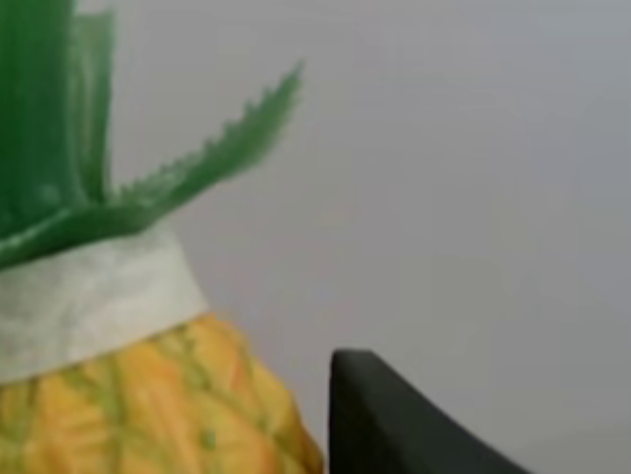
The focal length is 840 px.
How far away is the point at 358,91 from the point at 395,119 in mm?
17

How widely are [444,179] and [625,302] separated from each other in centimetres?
8.0

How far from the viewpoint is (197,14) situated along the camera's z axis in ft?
0.999

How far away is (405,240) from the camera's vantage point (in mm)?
330

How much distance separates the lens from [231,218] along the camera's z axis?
0.344 metres

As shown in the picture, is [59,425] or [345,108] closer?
[59,425]

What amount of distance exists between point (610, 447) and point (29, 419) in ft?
1.015

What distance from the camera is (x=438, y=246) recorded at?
1.076ft

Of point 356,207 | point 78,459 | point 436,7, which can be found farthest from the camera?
point 356,207

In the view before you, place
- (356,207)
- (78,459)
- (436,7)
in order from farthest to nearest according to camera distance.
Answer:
(356,207) > (436,7) > (78,459)

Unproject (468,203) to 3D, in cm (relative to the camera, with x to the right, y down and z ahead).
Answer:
(5.6, -1.3, 31.7)

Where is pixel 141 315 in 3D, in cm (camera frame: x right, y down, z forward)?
(-2.0, 0.9, 9.6)

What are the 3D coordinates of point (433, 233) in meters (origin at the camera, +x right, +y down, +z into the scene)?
(0.044, -0.002, 0.326)

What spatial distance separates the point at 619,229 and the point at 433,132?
0.073 meters

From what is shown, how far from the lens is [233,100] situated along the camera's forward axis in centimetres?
31.9

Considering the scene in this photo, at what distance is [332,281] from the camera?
1.138 feet

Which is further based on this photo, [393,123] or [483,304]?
[483,304]

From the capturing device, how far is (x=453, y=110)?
11.85 inches

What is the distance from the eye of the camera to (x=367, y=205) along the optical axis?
0.327 m

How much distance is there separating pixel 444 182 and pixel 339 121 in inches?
1.76

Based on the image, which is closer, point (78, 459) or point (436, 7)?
point (78, 459)

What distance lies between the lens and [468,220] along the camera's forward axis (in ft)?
1.050

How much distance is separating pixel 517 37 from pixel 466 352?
130mm
